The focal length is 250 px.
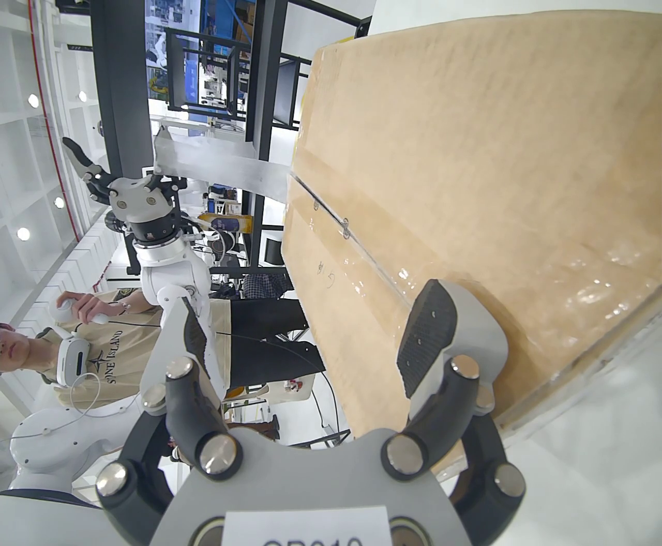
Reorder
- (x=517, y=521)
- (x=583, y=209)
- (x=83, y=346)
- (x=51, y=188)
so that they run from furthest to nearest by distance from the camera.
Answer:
1. (x=51, y=188)
2. (x=83, y=346)
3. (x=517, y=521)
4. (x=583, y=209)

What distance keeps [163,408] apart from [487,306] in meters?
0.110

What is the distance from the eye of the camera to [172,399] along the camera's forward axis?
6.7 cm

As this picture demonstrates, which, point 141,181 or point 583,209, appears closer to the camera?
point 583,209

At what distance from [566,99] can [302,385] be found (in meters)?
1.439

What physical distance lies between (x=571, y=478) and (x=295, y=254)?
320mm

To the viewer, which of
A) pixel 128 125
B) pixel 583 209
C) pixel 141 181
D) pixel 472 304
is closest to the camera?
pixel 583 209

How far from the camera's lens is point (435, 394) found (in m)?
0.068

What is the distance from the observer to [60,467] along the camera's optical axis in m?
0.351

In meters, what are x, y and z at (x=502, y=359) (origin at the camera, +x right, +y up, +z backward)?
(0.054, -0.027, -0.074)

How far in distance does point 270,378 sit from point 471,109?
954 millimetres

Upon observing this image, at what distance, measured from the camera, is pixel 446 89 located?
0.327ft

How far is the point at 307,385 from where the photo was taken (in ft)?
4.403

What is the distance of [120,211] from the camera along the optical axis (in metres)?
0.331

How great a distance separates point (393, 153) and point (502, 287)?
0.289ft

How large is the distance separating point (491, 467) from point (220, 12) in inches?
131.65

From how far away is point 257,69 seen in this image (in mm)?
696

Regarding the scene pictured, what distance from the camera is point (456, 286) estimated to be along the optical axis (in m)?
0.090

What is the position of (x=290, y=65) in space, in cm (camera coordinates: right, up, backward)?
(-19.1, 116.6, -135.4)

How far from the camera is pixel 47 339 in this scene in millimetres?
750

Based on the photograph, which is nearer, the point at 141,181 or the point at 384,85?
the point at 384,85

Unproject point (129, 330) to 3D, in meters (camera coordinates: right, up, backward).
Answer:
(-0.623, -0.190, -0.781)

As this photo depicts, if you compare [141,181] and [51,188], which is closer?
[141,181]
